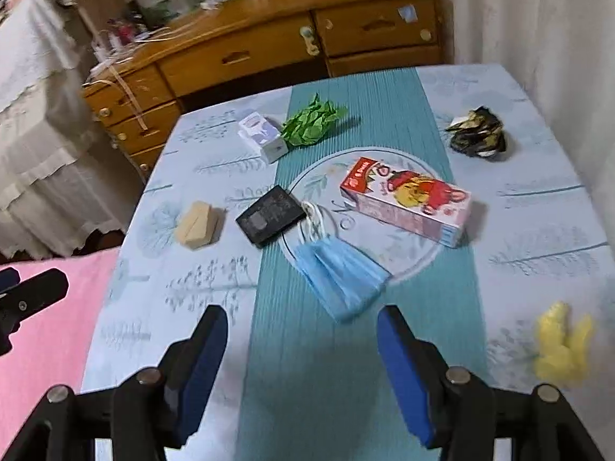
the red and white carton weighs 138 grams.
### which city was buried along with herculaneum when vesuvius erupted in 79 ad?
pompeii

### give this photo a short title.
gripper over a cluttered table

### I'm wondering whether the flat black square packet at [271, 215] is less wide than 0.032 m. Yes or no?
no

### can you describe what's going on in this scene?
a robot gripper with dark fingers is reaching over a table covered in a pale patterned cloth with a teal stripe. small items are scattered on it, including a blue face mask, a red and white carton, a black packet and some crumpled bits. a wooden piece of furniture with drawers stands behind.

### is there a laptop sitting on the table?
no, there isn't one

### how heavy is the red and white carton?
138 grams

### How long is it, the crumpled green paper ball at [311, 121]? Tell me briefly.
0.083 m.

